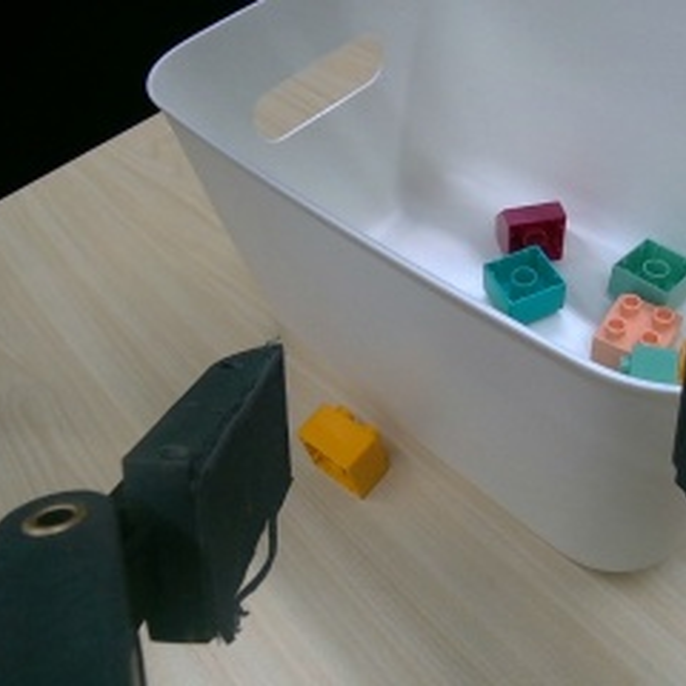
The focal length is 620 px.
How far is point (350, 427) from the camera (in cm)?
26.9
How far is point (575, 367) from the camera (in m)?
0.136
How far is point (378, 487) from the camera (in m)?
0.284
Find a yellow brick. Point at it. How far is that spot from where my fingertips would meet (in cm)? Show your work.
Where the fingertips would meet: at (476, 378), depth ≈ 11.2 cm
Yellow brick: at (341, 447), depth ≈ 26.4 cm
Ahead = object depth − fingertip depth = 26.4 − 11.2 = 15.2 cm
Right of the fingertips ≈ -4.5 cm
Down from the fingertips ≈ 3.8 cm
Total distance = √(ahead² + right² + down²) = √(15.2² + (-4.5)² + 3.8²) = 16.3 cm
